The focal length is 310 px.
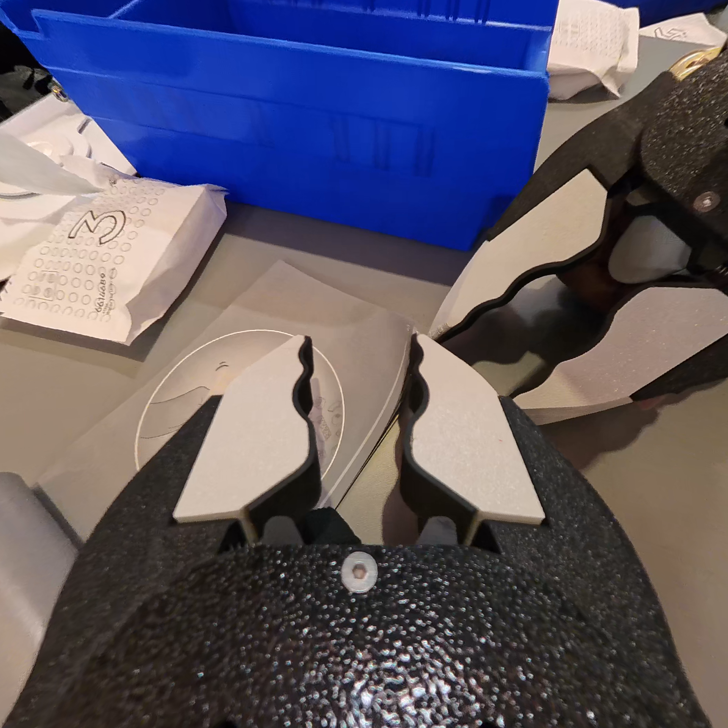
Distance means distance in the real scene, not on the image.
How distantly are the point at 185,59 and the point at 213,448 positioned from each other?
0.189 m

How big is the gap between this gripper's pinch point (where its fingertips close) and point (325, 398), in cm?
4.4

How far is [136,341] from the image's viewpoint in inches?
7.40

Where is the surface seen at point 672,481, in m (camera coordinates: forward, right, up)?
(0.148, 0.149, -0.057)

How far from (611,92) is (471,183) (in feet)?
0.876

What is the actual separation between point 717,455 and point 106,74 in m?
0.379

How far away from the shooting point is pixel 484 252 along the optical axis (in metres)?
0.136

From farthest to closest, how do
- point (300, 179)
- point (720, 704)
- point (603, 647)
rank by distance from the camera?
1. point (300, 179)
2. point (720, 704)
3. point (603, 647)

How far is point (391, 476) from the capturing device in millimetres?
153

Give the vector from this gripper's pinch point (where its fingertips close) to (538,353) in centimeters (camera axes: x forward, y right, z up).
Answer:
(3.6, 10.3, -0.5)

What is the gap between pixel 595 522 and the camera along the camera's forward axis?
0.196 ft

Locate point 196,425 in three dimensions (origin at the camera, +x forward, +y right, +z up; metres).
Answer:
(0.081, -0.044, -0.016)

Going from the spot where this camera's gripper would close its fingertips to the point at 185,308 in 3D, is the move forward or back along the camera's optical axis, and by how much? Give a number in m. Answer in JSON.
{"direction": "forward", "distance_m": 0.055}

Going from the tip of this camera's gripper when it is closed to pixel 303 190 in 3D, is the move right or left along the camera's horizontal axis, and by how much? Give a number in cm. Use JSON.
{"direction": "left", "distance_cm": 3.9}

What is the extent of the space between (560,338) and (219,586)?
0.658 feet

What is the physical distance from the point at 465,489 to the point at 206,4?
16.38 inches

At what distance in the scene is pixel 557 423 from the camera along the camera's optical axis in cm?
16.1

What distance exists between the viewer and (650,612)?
4.8cm

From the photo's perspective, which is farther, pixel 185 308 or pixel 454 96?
pixel 185 308

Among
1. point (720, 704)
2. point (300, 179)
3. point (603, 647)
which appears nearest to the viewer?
point (603, 647)

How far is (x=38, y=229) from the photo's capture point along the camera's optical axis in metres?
0.226

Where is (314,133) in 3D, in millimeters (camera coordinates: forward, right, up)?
(163, -26, 123)

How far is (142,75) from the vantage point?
16.2 cm

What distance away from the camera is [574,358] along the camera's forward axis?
12.0 cm

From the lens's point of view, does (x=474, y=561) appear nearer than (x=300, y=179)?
Yes

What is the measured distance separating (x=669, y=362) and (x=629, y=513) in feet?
0.267

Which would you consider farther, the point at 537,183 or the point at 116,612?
the point at 537,183
